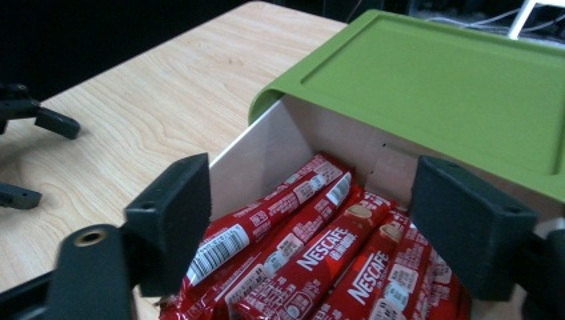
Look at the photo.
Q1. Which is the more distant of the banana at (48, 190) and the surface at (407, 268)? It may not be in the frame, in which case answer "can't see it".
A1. can't see it

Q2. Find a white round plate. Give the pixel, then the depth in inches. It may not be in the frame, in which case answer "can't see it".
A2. can't see it

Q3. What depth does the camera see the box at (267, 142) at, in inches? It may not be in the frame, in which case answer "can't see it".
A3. It's roughly 6.7 in from the lens.

